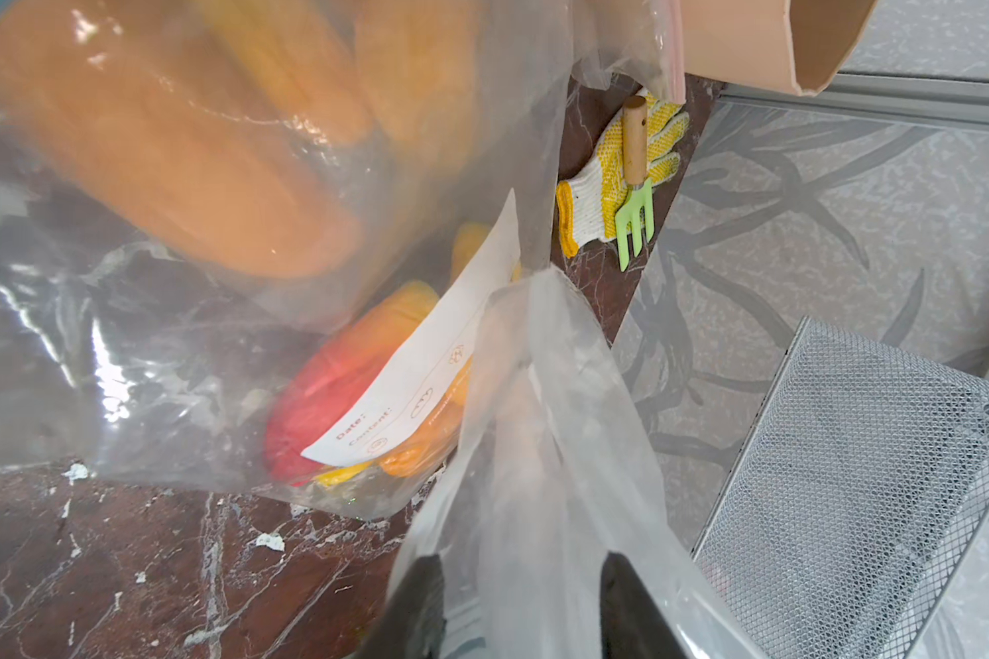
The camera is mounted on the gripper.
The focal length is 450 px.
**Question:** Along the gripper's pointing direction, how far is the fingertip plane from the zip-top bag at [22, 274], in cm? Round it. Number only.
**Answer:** 11

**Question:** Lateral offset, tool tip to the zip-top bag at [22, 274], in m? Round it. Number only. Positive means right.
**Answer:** -0.20

